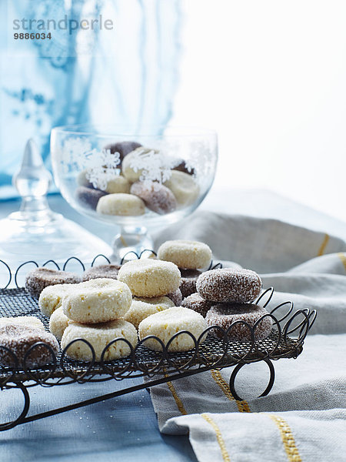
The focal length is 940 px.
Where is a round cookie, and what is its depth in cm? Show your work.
Pixel: (99, 339)
Edge pixels: (61, 343), (136, 337)
Apparent size = sqrt((136 - 61)^2 + (343 - 337)^2) = 75 px
True size: about 4.5 cm
Depth = focal length * true size / apparent size = 940 * 4.5 / 75 = 56.4 cm
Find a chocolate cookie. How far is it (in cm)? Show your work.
Pixel: (229, 285)
Edge pixels: (196, 285), (261, 286)
Apparent size = sqrt((261 - 196)^2 + (286 - 285)^2) = 65 px
True size: about 4.2 cm
Depth = focal length * true size / apparent size = 940 * 4.2 / 65 = 60.7 cm
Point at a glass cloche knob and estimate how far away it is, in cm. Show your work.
Pixel: (32, 173)
Edge pixels: (31, 139), (32, 196)
Apparent size = sqrt((32 - 31)^2 + (196 - 139)^2) = 57 px
True size: about 5.1 cm
Depth = focal length * true size / apparent size = 940 * 5.1 / 57 = 84.1 cm
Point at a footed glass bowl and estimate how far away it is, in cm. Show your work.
Pixel: (134, 175)
Edge pixels: (54, 172), (214, 177)
Apparent size = sqrt((214 - 54)^2 + (177 - 172)^2) = 160 px
True size: about 13.5 cm
Depth = focal length * true size / apparent size = 940 * 13.5 / 160 = 79.3 cm
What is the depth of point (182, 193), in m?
0.799
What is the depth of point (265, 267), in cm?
87.1
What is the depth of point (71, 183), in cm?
81.2
